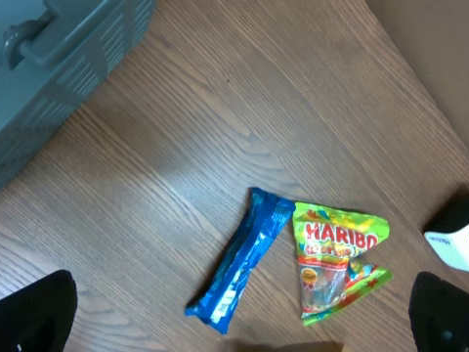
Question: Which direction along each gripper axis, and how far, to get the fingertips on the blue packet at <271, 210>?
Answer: Right 40 mm, down 136 mm, forward 261 mm.

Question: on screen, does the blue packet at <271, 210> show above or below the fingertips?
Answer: Above.

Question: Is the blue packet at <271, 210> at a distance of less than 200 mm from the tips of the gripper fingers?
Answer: No.

